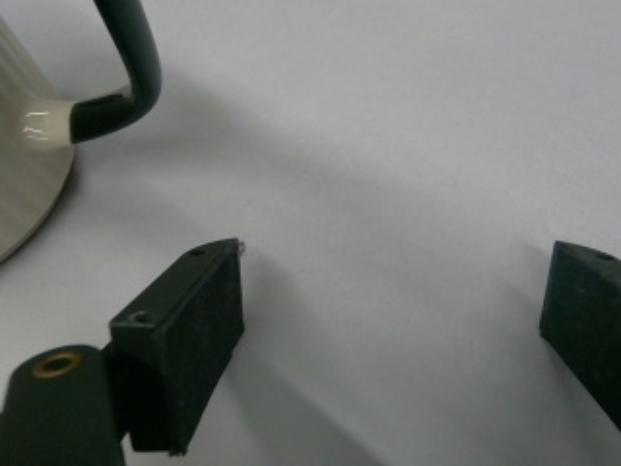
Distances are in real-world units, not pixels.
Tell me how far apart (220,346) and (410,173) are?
0.074 meters

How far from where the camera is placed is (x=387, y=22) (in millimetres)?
159

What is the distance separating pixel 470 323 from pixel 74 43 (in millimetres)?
169

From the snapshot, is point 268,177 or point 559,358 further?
point 268,177

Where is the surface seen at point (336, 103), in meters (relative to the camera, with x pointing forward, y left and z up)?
(0.139, -0.009, 0.043)

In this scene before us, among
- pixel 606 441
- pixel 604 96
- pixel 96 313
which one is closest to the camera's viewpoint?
pixel 606 441

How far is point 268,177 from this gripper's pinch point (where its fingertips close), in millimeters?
42

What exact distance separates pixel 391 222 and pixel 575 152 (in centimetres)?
6.3

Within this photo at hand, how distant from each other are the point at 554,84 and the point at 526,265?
72 millimetres

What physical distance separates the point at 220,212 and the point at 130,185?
0.097 feet

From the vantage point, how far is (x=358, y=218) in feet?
0.382

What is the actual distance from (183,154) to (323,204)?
0.047m

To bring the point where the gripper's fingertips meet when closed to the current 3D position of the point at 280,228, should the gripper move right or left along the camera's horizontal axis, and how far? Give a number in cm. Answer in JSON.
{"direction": "left", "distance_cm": 2.8}

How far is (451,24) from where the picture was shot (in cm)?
15.5

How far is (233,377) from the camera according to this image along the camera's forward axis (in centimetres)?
9.8

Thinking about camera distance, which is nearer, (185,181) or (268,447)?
(268,447)

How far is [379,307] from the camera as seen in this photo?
0.338ft

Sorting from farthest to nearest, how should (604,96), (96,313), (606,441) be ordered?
(604,96)
(96,313)
(606,441)

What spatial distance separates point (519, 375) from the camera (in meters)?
0.091

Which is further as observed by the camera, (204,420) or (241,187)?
(241,187)

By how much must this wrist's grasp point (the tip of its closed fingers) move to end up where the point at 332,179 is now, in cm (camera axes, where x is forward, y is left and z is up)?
(1.3, 1.3, 2.2)

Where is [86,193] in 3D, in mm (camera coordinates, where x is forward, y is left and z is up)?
(129, 65, 12)

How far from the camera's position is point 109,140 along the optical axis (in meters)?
0.139

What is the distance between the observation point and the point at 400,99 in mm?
138

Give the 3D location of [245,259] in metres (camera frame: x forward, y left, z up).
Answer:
(0.114, 0.017, -0.007)

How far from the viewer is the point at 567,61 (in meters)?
0.141

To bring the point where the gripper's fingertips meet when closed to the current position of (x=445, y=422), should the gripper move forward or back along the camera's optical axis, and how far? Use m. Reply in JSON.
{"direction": "back", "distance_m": 0.022}
